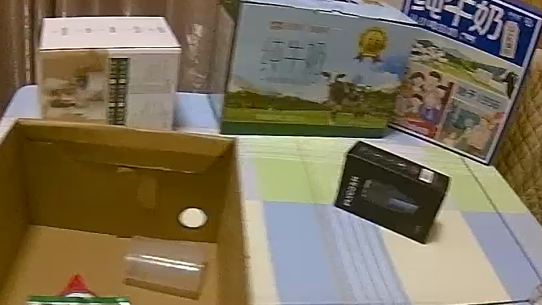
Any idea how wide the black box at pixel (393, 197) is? 88 mm
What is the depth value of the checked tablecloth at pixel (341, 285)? 507 mm
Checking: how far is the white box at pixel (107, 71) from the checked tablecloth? 381 mm
